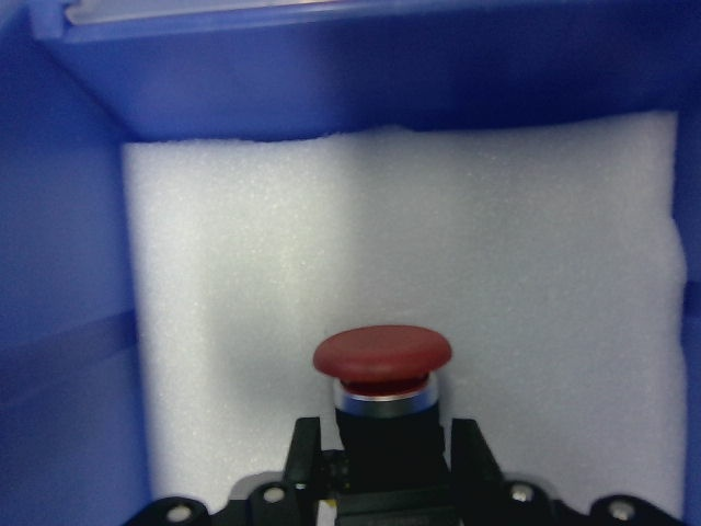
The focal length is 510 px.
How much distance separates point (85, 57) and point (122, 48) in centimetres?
1.0

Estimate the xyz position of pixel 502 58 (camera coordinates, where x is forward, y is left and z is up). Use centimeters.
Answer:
(13.5, -3.9, 5.5)

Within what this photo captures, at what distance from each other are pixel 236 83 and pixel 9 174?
60 mm

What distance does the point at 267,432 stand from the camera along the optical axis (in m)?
0.165

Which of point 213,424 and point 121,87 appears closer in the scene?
point 121,87

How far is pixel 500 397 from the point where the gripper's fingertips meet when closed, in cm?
3.7

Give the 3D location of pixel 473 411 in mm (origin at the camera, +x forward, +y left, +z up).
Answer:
(162, -38, -47)

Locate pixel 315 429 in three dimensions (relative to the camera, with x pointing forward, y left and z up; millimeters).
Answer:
(139, 10, -45)

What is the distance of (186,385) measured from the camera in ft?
0.537

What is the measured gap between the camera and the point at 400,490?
11.7cm

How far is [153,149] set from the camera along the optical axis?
0.159 metres

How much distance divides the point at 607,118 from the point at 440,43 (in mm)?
62

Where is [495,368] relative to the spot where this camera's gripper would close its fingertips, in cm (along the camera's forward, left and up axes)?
(0.0, -3.3, 2.5)

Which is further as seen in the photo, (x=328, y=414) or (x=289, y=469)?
(x=328, y=414)

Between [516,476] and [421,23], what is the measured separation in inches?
4.29

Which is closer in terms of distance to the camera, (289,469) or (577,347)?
(289,469)

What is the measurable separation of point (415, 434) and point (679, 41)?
0.402 ft

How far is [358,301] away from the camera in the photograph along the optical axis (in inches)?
6.32

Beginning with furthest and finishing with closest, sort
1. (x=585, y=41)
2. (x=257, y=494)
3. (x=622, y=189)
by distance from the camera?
(x=622, y=189) > (x=585, y=41) > (x=257, y=494)

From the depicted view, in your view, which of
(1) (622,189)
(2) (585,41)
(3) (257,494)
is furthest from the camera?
(1) (622,189)

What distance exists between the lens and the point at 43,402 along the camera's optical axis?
123 millimetres

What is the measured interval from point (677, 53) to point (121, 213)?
0.165 meters

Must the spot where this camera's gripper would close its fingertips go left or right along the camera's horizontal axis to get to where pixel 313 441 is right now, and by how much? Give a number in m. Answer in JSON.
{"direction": "left", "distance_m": 0.023}

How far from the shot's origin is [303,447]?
13.0 centimetres

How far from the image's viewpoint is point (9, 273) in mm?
114

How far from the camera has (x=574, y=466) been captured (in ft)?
0.531
